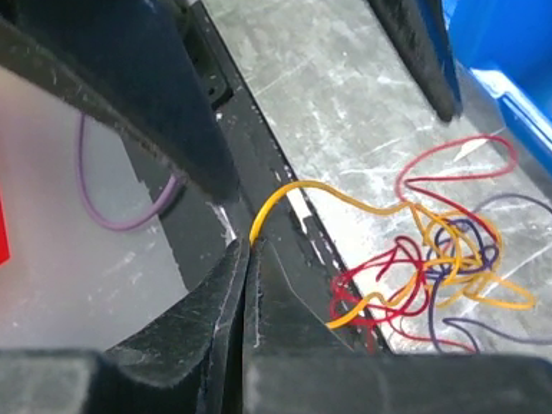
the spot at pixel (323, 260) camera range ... 0.403 metres
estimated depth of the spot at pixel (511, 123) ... 0.328 metres
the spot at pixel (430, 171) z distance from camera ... 0.384 metres
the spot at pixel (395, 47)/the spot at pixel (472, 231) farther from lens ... the spot at pixel (472, 231)
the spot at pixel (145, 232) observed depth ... 0.479 metres
